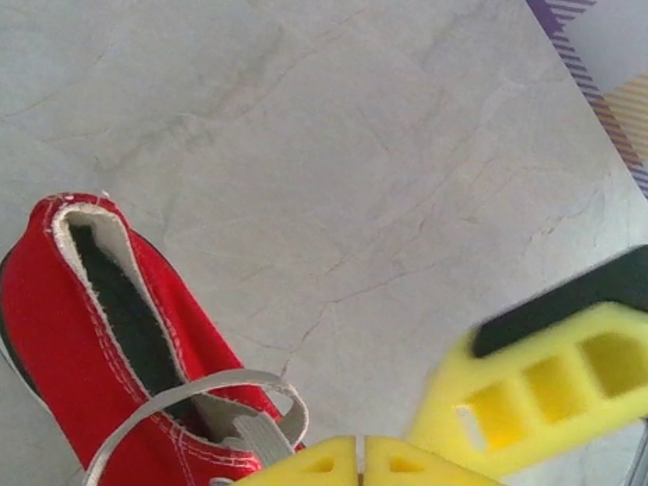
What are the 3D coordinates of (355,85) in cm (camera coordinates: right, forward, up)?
(2.1, 36.2, 10.3)

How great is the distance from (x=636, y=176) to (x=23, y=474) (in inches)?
25.35

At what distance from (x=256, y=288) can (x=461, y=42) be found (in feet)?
0.96

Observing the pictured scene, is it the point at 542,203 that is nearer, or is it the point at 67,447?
the point at 67,447

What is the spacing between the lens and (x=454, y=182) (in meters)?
0.39

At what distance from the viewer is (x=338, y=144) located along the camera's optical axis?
0.34m

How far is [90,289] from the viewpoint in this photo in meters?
0.17

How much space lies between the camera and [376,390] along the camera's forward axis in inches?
11.57

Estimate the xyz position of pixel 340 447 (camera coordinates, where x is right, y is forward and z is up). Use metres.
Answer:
(0.003, 0.084, -0.032)

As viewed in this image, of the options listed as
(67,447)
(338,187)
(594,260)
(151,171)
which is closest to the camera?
(67,447)

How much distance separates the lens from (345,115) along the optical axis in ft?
1.14

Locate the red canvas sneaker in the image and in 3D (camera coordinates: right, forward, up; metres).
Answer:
(64, 330), at (-0.081, 0.174, -0.027)

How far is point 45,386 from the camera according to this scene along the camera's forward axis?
18.2 centimetres

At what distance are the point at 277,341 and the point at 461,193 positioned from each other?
0.610 feet

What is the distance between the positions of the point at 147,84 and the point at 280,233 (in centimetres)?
9.9

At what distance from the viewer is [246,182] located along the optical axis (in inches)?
11.53

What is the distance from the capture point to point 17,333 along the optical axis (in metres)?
0.18

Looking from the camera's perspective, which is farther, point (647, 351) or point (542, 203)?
point (542, 203)
